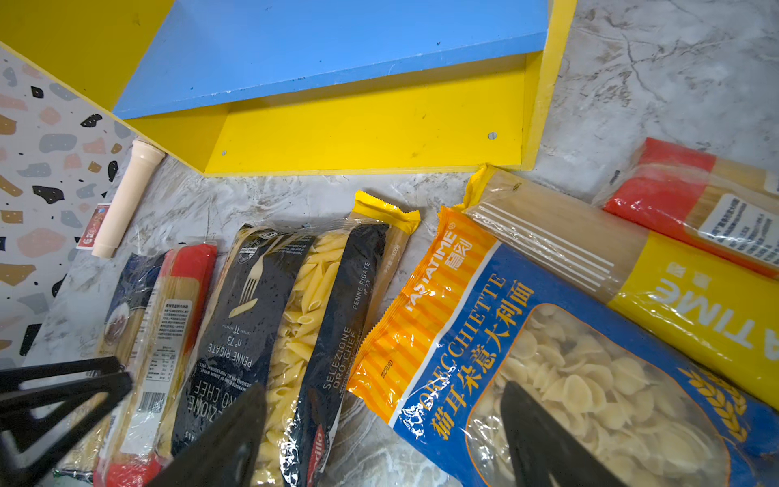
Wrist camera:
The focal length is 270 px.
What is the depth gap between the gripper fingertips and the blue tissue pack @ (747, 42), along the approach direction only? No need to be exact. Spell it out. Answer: no blue tissue pack in this image
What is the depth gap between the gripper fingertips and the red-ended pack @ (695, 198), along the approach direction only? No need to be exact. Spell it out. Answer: five inches
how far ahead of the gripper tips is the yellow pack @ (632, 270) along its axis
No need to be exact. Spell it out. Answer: four inches
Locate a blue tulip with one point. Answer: blue tulip not found
